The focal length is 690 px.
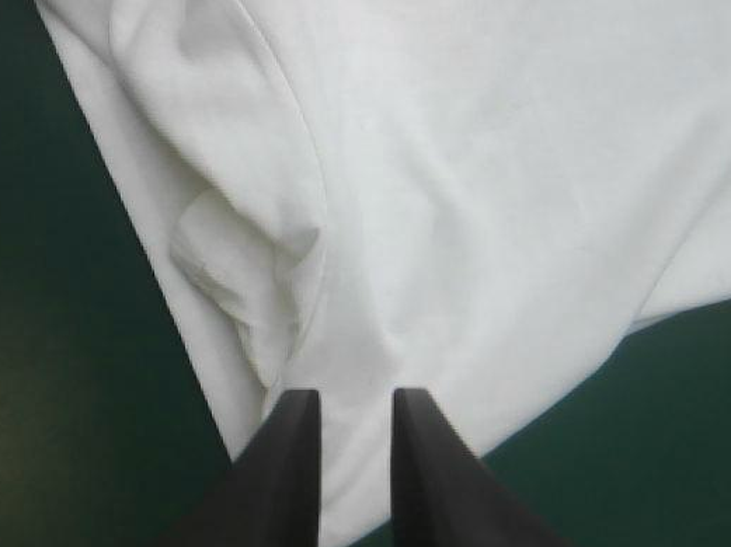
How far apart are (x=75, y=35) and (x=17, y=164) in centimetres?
5.0

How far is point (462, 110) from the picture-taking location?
26.5cm

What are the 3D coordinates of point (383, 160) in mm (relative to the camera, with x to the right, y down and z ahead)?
(7, -43, 262)

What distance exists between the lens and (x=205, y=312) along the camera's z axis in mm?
252

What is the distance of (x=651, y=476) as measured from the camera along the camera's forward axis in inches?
11.20

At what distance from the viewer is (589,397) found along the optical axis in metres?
0.279

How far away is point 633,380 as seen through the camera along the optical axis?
281 mm

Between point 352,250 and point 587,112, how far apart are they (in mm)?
107

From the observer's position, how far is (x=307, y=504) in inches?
3.77

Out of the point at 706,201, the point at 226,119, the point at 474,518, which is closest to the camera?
the point at 474,518

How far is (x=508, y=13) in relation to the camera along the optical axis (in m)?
0.265

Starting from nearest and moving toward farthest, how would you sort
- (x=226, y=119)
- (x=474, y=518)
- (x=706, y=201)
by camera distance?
1. (x=474, y=518)
2. (x=226, y=119)
3. (x=706, y=201)

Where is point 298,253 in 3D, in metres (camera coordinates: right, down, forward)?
(-0.022, -0.007, 0.224)

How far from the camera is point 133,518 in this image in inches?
10.00

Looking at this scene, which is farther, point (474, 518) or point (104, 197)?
point (104, 197)

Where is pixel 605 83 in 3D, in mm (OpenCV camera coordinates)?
(94, -75, 273)

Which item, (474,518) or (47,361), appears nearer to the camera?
(474,518)

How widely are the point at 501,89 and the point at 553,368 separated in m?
0.111

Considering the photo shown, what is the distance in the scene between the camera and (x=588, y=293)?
278 millimetres

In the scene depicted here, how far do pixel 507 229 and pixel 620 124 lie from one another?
2.42 inches

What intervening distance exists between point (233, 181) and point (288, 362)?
6.2cm

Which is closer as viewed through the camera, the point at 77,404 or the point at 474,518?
the point at 474,518
